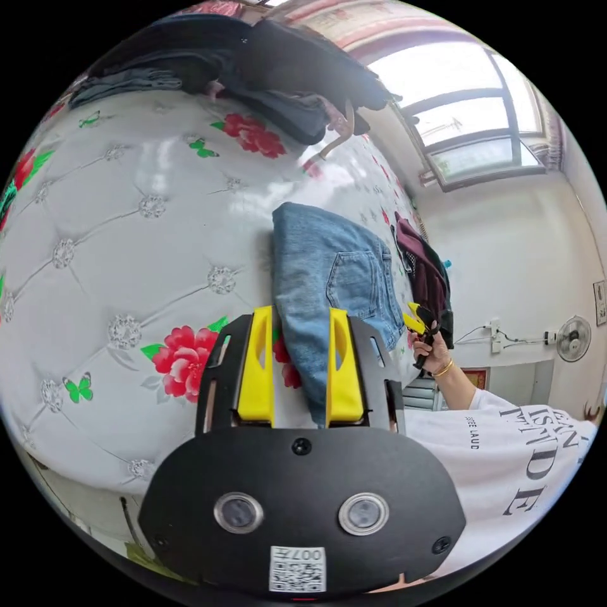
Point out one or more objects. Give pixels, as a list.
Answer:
- window (468, 120)
- blue jeans (332, 278)
- maroon garment (424, 266)
- white printed shirt (506, 455)

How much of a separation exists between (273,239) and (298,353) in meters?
0.154

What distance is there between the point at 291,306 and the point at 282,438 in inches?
6.24

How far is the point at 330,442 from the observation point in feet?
0.154

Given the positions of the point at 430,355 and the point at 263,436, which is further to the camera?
the point at 430,355

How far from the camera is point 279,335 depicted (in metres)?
0.219

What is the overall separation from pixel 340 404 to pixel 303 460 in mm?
28

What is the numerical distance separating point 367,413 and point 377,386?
0.048 ft

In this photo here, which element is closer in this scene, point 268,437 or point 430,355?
point 268,437

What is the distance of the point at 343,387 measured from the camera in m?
0.071

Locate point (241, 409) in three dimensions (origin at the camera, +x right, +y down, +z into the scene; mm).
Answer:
(-26, 40, 62)

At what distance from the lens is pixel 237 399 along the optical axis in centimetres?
6.4

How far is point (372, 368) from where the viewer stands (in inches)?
3.09

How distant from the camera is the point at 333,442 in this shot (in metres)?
0.047

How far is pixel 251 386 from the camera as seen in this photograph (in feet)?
0.232

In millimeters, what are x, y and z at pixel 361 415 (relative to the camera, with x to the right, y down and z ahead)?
(22, 42, 61)

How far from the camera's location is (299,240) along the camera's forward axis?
0.698ft
